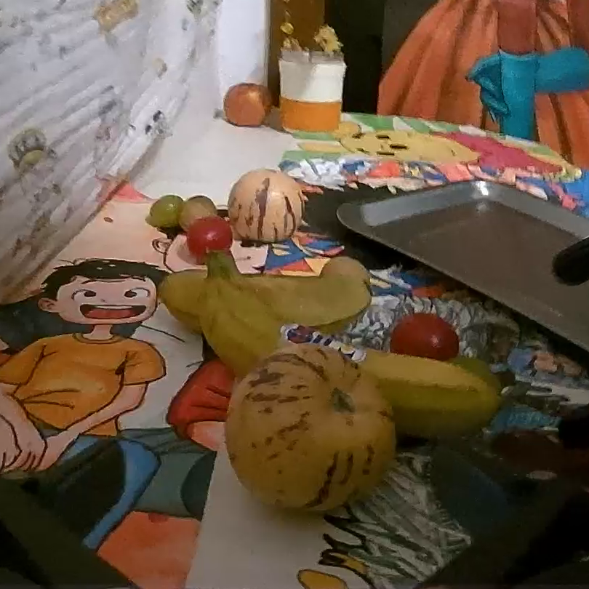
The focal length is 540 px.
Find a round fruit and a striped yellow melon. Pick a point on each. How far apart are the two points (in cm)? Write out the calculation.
Round fruit: pixel (246, 103), depth: about 66.2 cm
Striped yellow melon: pixel (308, 429), depth: about 14.8 cm
Difference in the image plane: about 31.0 cm
Depth difference = 66.2 - 14.8 = 51.4 cm
Total distance = sqrt(difference in the image plane^2 + depth difference^2) = sqrt(31.0^2 + 51.4^2) = 60.0 cm
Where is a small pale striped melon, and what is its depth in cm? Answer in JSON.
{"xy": [266, 208], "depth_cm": 34.3}
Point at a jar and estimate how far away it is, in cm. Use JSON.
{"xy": [308, 95], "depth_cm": 62.5}
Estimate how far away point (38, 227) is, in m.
0.259
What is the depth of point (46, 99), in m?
0.247
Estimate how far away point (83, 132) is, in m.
0.294
